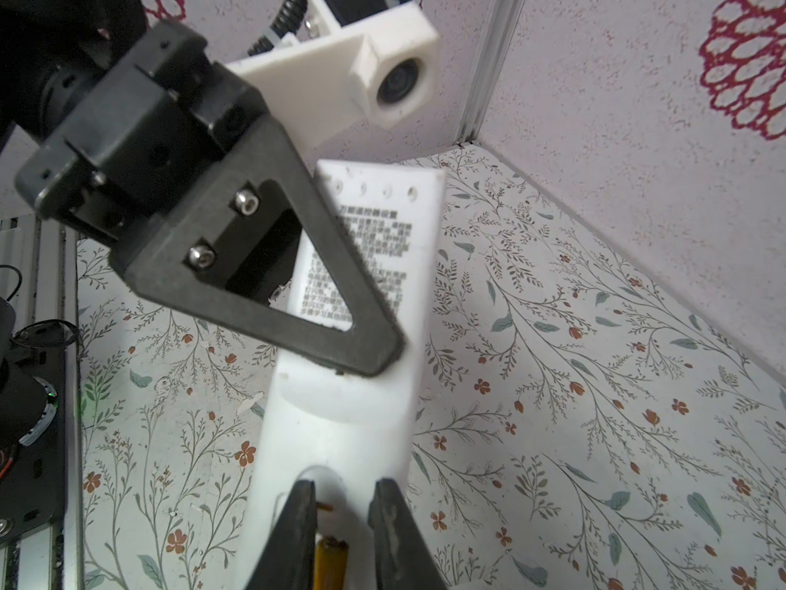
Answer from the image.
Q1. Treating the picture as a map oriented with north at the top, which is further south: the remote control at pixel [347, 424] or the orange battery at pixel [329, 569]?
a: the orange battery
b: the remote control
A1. a

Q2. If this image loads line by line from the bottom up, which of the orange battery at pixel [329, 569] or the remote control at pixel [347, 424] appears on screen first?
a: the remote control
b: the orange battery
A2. b

